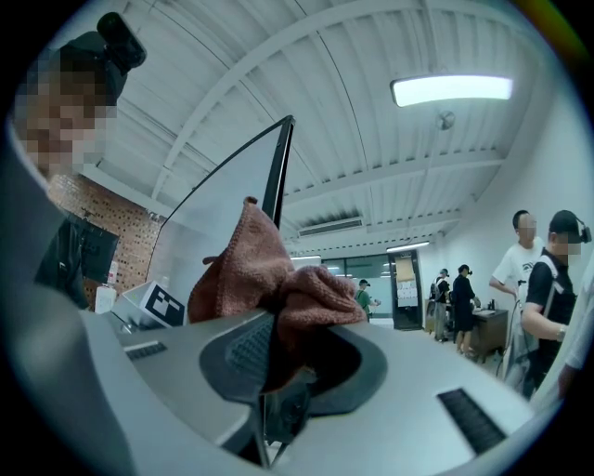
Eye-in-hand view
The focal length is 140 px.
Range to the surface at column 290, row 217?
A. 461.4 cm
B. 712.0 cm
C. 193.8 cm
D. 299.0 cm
D.
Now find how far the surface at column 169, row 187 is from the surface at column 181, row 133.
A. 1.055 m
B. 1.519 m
B.
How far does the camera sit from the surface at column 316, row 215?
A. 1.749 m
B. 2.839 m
B.
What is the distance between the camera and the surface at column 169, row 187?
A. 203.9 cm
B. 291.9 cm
A.
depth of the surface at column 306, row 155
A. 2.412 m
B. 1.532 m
B.
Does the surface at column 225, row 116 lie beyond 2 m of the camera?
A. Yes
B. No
B.
